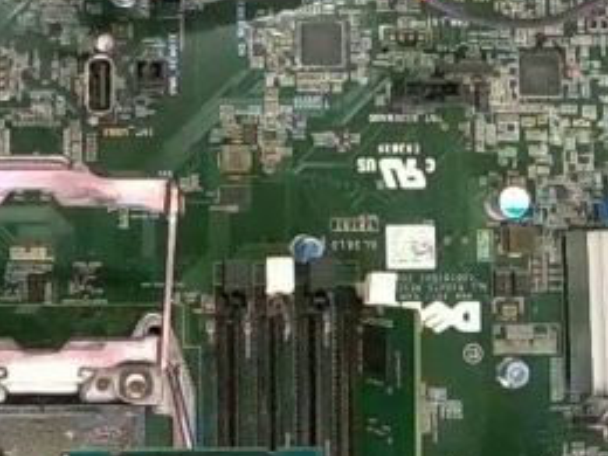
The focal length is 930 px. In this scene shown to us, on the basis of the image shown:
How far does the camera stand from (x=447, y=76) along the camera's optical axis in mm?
252

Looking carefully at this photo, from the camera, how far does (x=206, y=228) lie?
0.780 feet

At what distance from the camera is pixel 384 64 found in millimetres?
249

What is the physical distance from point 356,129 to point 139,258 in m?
0.066

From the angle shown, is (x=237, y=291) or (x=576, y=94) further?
(x=576, y=94)

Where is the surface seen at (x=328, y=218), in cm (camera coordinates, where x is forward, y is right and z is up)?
(24.4, 0.6, 0.3)

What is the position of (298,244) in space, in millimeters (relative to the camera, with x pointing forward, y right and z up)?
(238, -2, -4)

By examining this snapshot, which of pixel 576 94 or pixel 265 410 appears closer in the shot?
pixel 265 410

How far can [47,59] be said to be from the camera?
0.231 metres

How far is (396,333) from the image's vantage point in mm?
219

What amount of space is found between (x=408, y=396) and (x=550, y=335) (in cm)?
5.8

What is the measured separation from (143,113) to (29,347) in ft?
0.216

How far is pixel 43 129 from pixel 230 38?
0.054 meters

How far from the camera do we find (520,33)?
25.7 cm

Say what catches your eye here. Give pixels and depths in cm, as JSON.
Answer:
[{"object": "cpu cover", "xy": [29, 185], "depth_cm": 17.5}, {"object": "motherboard", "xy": [333, 76], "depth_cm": 24.6}]

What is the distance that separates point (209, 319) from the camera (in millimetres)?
236

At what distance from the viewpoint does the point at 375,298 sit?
22.6 centimetres
